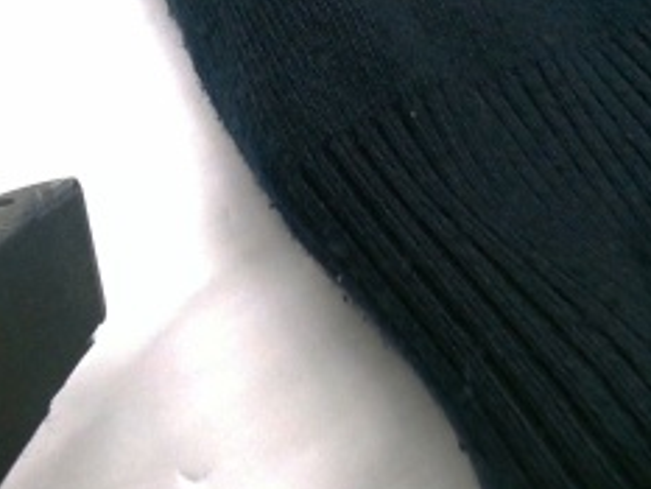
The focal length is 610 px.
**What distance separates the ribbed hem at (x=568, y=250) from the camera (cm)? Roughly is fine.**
10

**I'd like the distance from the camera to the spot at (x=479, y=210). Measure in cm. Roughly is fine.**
10

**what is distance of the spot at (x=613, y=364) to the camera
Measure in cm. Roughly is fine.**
9

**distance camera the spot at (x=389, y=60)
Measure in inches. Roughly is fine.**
4

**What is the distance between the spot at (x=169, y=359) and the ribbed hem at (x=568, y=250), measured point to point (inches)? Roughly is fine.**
3

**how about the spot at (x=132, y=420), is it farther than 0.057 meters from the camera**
yes

